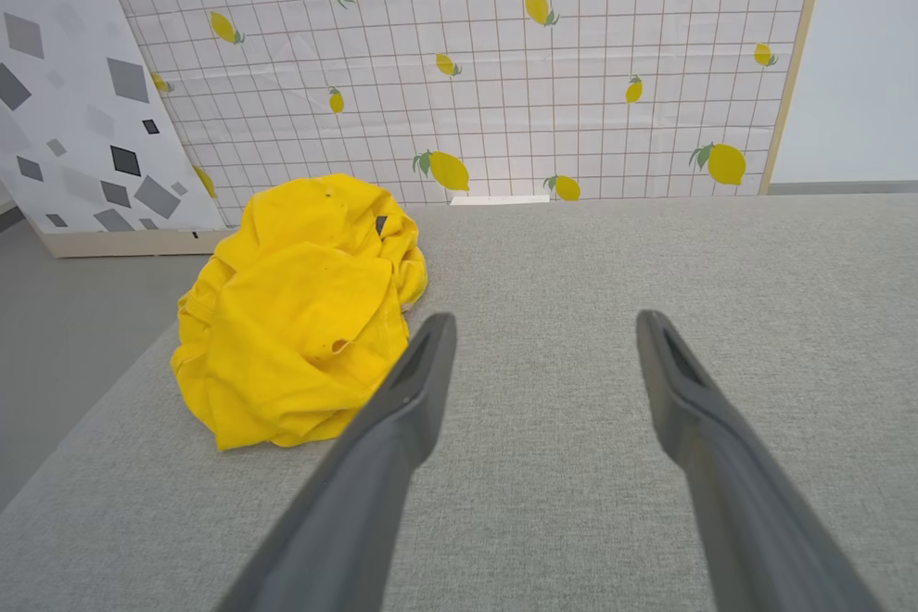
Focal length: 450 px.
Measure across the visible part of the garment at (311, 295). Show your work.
Real span ≈ 21.0 cm
Edges: (215, 435), (385, 191)
Apparent span = √((385 - 215)² + (435 - 191)²) = 297 px
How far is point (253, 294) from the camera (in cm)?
26.2
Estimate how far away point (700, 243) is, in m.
0.385
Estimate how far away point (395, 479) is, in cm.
7.2
